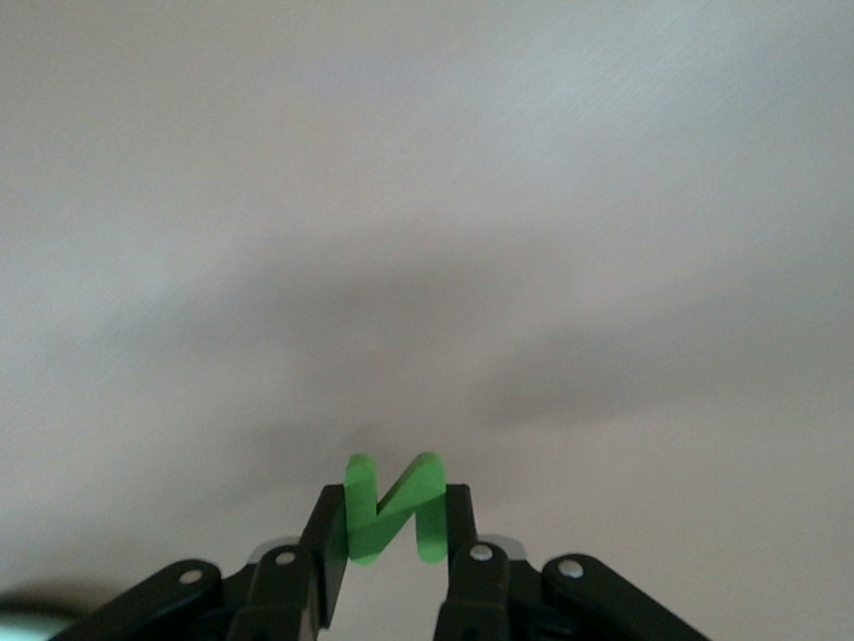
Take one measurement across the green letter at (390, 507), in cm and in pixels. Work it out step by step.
True span ≈ 2.8 cm
Edges: (346, 509), (445, 506)
Apparent span = √((445 − 346)² + (509 − 506)²) = 99 px
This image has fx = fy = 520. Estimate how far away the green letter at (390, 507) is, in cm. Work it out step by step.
Distance = focal length × true span ÷ apparent span = 520 × 2.8 ÷ 99 = 14.7 cm
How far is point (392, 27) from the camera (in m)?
0.192
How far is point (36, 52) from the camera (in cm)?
20.2
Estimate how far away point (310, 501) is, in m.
0.240
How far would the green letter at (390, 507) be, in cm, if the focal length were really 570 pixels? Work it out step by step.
Distance = focal length × true span ÷ apparent span = 570 × 2.8 ÷ 99 = 16.1 cm
